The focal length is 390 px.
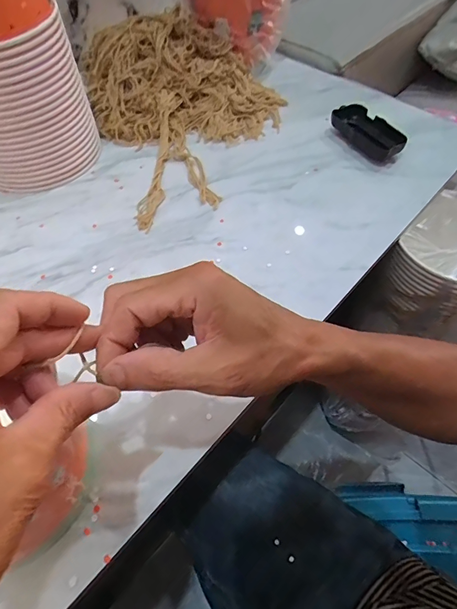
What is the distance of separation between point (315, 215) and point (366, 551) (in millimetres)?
397

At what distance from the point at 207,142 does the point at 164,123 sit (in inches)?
2.48

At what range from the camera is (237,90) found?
0.586 meters

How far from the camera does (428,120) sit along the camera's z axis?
0.566 m

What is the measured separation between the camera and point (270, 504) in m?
0.471

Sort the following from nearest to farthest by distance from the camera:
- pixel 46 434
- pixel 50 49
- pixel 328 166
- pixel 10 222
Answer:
pixel 46 434
pixel 50 49
pixel 10 222
pixel 328 166

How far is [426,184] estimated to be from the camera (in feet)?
1.672

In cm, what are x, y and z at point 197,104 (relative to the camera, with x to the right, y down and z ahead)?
(-4.5, -29.4, 57.8)

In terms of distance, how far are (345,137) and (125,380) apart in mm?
492

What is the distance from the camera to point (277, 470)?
19.79 inches

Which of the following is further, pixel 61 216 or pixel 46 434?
pixel 61 216

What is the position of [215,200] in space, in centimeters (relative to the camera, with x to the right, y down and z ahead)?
(-1.6, -12.9, 48.6)

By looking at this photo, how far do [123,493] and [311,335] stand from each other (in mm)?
195

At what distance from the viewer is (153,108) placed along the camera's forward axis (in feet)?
1.811

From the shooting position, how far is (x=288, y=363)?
22.5cm

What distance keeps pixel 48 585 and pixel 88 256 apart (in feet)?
0.997

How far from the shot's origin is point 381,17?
32.98 inches

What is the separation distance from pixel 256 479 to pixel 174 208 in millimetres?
349

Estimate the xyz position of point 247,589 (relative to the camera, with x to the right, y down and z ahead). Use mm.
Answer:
(21, 321, 441)

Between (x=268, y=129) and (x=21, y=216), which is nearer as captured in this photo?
(x=21, y=216)

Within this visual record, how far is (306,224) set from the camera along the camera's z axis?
459 millimetres

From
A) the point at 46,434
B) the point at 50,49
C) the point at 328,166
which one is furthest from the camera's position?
the point at 328,166
